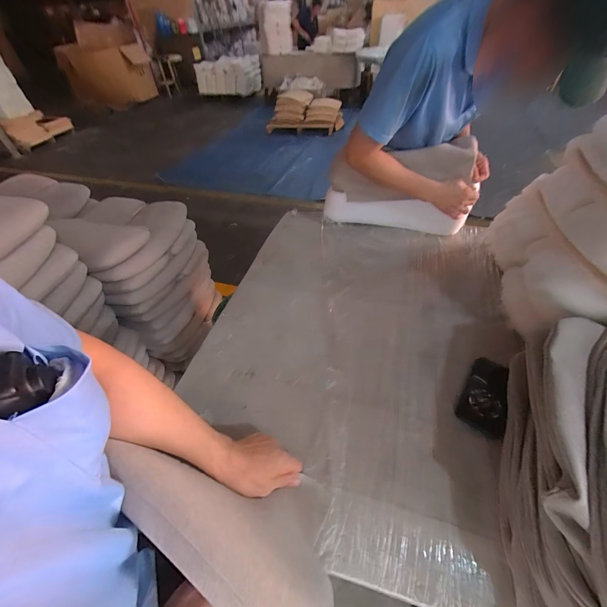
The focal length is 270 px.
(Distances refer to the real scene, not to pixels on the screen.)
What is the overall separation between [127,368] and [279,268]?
1.851ft

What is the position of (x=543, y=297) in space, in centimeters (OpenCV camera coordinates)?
(51.4, -1.4, 57.9)

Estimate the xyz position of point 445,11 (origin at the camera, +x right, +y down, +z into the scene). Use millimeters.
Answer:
(273, -560, 518)

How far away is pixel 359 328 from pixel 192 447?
17.66 inches

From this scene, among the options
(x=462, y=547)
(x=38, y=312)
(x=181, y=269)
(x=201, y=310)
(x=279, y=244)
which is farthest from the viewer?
(x=201, y=310)

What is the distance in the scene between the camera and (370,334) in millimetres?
673

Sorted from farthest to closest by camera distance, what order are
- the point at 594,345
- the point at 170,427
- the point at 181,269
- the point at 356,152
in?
1. the point at 181,269
2. the point at 356,152
3. the point at 594,345
4. the point at 170,427

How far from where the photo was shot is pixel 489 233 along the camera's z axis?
0.836 meters

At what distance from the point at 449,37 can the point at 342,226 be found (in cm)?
53.0

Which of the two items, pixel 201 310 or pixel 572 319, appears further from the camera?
pixel 201 310

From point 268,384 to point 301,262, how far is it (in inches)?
15.97

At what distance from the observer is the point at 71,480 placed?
21.7cm

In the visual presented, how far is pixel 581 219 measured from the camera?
0.554m

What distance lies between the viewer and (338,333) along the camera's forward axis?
67.7cm

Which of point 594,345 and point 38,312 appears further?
point 594,345

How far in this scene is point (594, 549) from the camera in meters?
0.311

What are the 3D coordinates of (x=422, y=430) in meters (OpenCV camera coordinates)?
(0.230, 0.246, 0.523)

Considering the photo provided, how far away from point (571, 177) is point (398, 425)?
26.90 inches

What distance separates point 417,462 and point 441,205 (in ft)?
2.349

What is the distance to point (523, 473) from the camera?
0.432 meters

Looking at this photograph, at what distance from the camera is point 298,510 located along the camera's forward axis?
0.424 metres

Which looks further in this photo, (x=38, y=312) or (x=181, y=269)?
(x=181, y=269)

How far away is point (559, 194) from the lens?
0.625m
